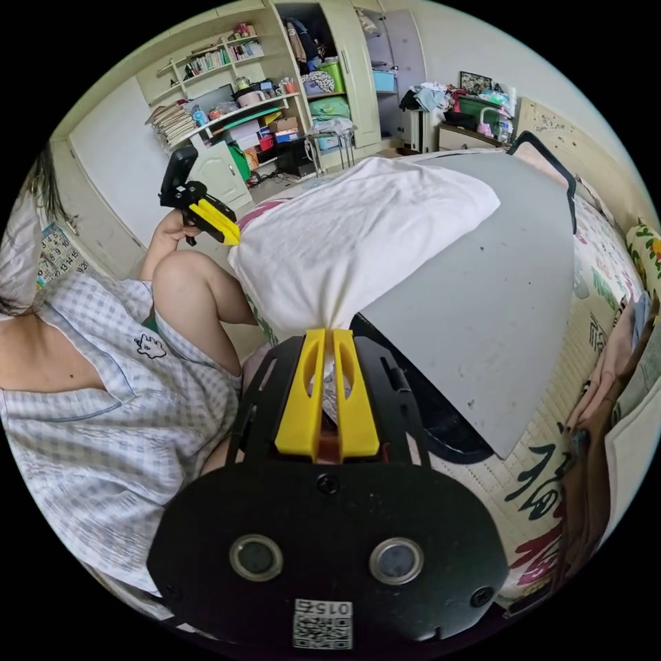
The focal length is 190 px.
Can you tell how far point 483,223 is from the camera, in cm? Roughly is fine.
Depth: 20 cm.
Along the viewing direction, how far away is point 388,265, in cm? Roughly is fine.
Looks like 19 cm.
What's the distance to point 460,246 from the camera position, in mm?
I'd estimate 190 mm.
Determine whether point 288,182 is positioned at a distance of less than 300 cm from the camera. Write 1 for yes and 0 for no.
1
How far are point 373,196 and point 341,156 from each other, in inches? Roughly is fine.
Best guess: 87 in.
